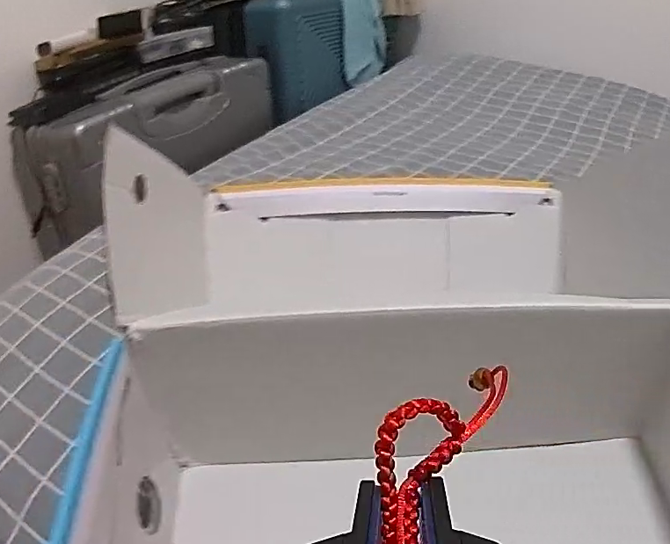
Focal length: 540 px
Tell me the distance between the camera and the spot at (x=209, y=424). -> 31.4 cm.
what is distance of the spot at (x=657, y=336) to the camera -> 27.9 cm.
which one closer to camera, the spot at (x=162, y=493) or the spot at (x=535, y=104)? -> The spot at (x=162, y=493).
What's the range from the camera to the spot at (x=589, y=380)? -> 29.9 cm.
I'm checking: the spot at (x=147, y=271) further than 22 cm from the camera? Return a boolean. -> True
